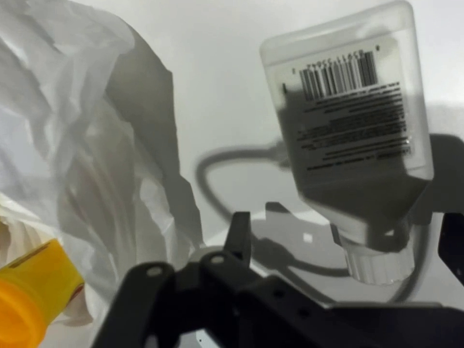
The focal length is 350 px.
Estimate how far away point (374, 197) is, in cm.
14.4
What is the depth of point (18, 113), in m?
0.122
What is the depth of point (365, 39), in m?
0.123
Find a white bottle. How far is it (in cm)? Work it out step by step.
Pixel: (341, 65)
Edge pixels: (292, 169), (428, 133)
Span in the image = √((428 - 292)² + (169 - 133)²) = 141 px
Actual span ≈ 5.4 cm
Distance = focal length × actual span / span in the image = 350 × 5.4 / 141 = 13.4 cm
